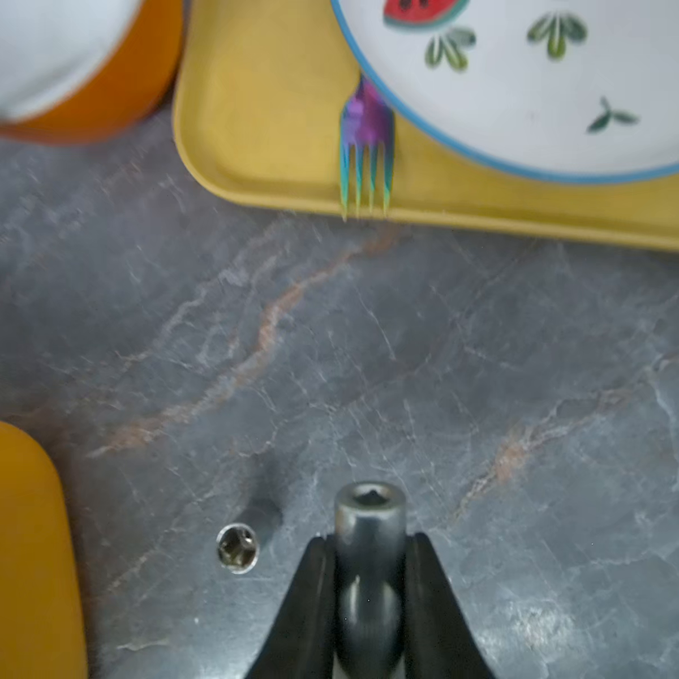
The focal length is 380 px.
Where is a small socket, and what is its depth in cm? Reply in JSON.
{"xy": [238, 548], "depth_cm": 14.0}
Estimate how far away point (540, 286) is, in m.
0.156
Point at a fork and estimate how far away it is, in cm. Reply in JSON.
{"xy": [366, 123], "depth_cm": 16.3}
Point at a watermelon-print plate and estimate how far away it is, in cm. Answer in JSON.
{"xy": [600, 87], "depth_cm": 14.7}
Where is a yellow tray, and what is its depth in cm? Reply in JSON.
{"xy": [281, 194], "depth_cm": 16.4}
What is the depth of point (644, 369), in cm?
15.0
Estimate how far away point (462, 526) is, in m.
0.154
